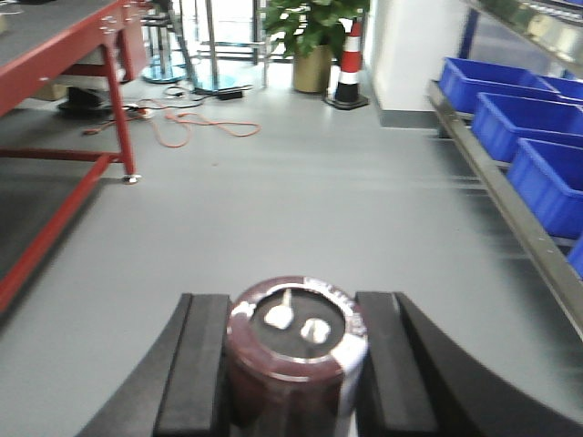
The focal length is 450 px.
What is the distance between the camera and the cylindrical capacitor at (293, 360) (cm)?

9 centimetres

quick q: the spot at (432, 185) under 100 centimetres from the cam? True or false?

false

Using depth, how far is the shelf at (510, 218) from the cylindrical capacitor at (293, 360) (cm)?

159 centimetres

